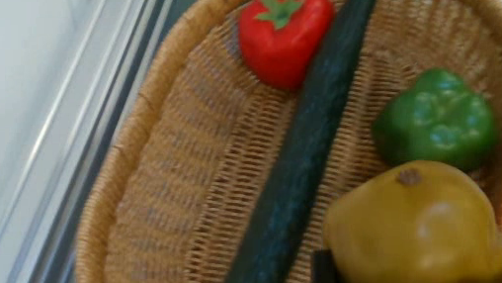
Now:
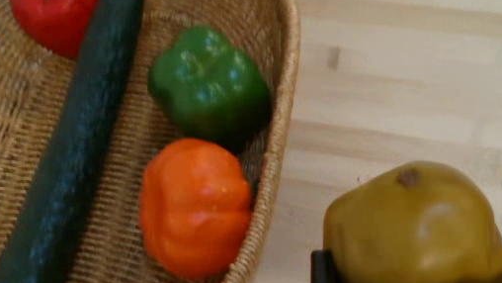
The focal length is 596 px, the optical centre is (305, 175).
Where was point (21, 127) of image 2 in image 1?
[230, 151]
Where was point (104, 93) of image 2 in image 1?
[326, 127]
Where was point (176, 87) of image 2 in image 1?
[413, 129]
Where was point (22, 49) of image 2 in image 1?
[232, 77]
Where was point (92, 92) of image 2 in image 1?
[316, 126]
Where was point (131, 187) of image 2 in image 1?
hidden
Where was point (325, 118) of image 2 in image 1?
out of view
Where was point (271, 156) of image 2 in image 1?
out of view
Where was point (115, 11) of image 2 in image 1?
[341, 48]
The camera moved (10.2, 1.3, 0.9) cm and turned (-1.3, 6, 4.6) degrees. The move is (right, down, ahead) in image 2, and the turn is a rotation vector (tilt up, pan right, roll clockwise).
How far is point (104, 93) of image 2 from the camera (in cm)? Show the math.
In image 1: (326, 127)
Lens distortion: small
Without the rotation = (326, 127) rotated by (1.3, -6, -4.6) degrees = (259, 114)
Disparity in x = 259 - 104 = 155 px
Pixels from centre = 259 - 305 = -46 px
Depth = (focal length · move right - pixels from centre · move ahead) / disparity = (596 · 10.2 - (-46) · 0.9) / 155 = (6079.2 - (-41.4)) / 155 = 6120.6 / 155 = 39.5 cm
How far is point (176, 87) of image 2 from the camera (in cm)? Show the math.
In image 1: (413, 129)
Lens distortion: small
Without the rotation = (413, 129) rotated by (1.3, -6, -4.6) degrees = (345, 110)
Disparity in x = 345 - 176 = 169 px
Pixels from centre = 345 - 305 = 40 px
Depth = (focal length · move right - pixels from centre · move ahead) / disparity = (596 · 10.2 - 40 · 0.9) / 169 = (6079.2 - 36) / 169 = 6043.2 / 169 = 35.8 cm
